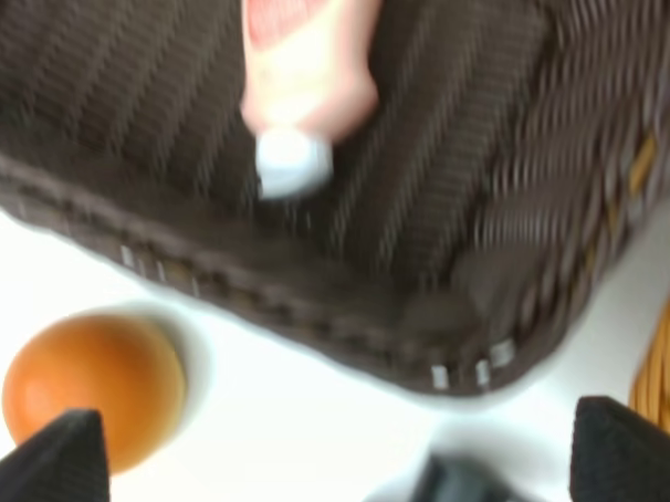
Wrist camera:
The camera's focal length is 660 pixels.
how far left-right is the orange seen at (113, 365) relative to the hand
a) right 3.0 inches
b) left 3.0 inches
b
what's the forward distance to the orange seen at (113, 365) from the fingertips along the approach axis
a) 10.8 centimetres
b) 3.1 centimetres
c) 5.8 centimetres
a
